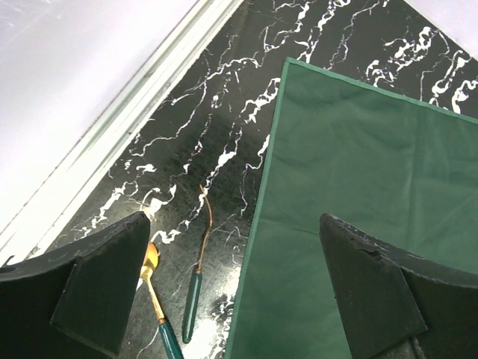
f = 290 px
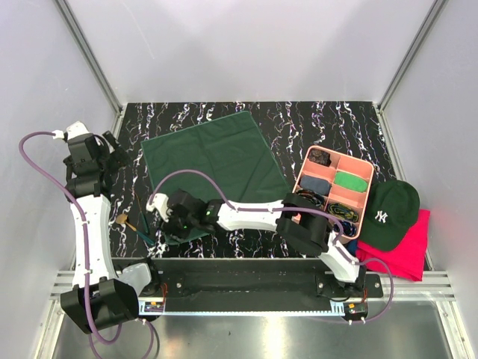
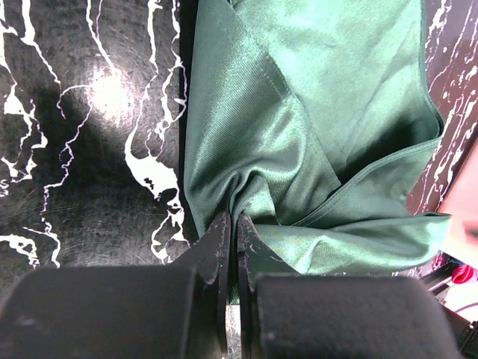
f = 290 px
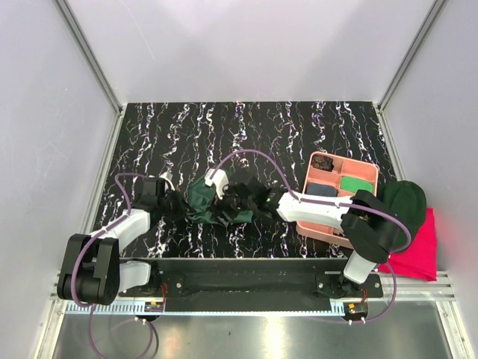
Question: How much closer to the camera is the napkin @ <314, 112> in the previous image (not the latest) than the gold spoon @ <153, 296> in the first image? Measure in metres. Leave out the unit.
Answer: 0.167

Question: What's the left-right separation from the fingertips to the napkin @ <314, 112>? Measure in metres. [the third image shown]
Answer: 0.047 right

